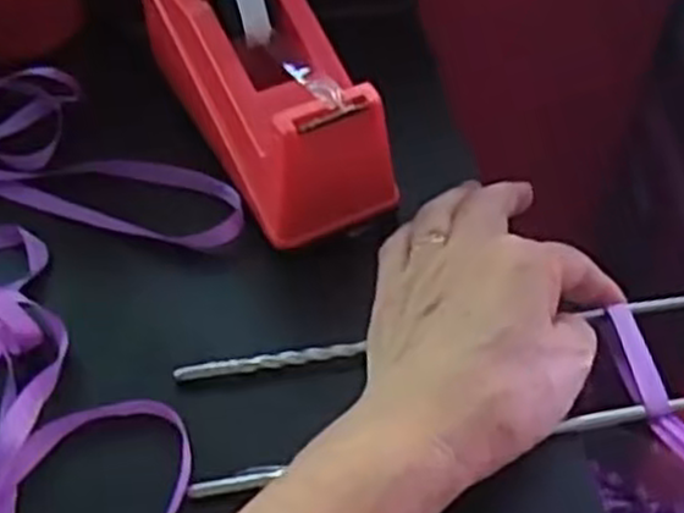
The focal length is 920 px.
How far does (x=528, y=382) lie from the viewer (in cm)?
29.7

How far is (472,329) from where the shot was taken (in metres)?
0.307

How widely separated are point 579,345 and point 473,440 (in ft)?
0.211

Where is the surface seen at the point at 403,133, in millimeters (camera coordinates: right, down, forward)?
(41, -80, 607)

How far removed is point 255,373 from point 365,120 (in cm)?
10.8

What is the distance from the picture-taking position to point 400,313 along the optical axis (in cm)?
34.2

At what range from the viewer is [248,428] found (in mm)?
357

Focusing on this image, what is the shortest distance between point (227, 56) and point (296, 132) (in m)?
0.062

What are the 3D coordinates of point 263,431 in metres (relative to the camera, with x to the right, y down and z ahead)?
(-0.030, 0.068, 0.356)

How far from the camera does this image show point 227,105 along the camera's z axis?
39.6 cm

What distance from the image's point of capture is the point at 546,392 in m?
0.302

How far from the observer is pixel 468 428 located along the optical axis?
0.930ft

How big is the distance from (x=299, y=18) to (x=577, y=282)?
0.546 feet

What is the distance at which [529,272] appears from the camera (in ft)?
1.058

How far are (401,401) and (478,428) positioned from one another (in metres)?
0.025

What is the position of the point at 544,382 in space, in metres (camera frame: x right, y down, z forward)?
(0.067, 0.042, 0.302)

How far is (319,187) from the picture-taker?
37.0cm
